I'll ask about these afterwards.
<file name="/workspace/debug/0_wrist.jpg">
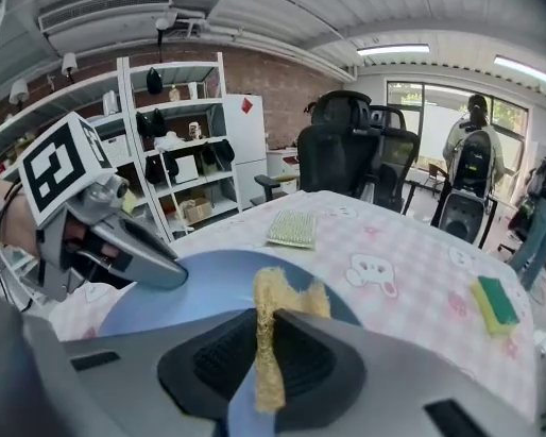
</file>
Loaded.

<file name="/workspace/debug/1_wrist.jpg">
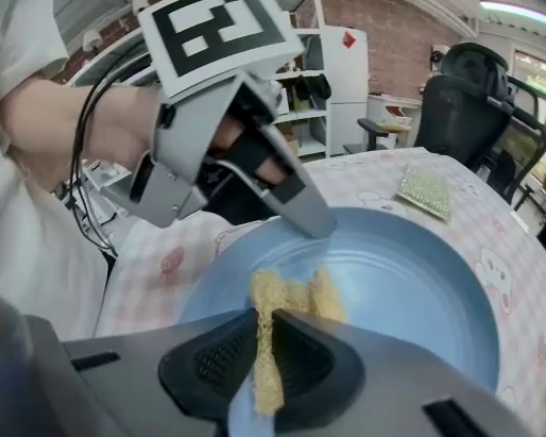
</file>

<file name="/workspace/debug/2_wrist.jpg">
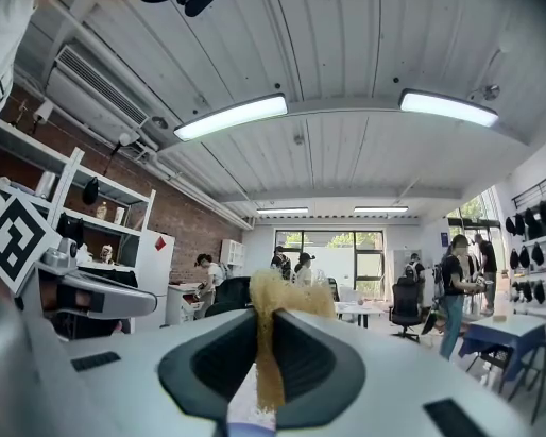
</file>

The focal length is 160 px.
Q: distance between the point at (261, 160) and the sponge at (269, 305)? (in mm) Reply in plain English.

distance from the point at (261, 160) to the sponge at (269, 305) is roughly 2682 mm

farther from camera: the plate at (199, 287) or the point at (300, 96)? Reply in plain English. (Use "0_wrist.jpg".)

When the plate at (199, 287) and the point at (300, 96) are compared by camera distance, the farther is the point at (300, 96).

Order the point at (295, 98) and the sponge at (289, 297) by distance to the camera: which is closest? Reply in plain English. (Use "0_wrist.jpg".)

Of the sponge at (289, 297) and the point at (295, 98), the one nearer the lens is the sponge at (289, 297).

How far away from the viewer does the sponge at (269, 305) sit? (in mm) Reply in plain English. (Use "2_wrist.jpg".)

Measured from the camera, the sponge at (269, 305) is 97 mm away.

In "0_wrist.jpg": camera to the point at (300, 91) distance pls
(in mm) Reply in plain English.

From the look of it, the point at (300, 91) is 2865 mm from the camera.

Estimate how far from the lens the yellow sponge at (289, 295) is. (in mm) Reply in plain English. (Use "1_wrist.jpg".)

The range from the camera to the yellow sponge at (289, 295) is 96 mm.

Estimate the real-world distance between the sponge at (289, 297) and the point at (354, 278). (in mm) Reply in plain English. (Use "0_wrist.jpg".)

The sponge at (289, 297) and the point at (354, 278) are 143 mm apart.

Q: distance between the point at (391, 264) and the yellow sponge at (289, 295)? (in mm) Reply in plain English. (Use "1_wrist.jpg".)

The 3D distance between the point at (391, 264) and the yellow sponge at (289, 295) comes to 104 mm.

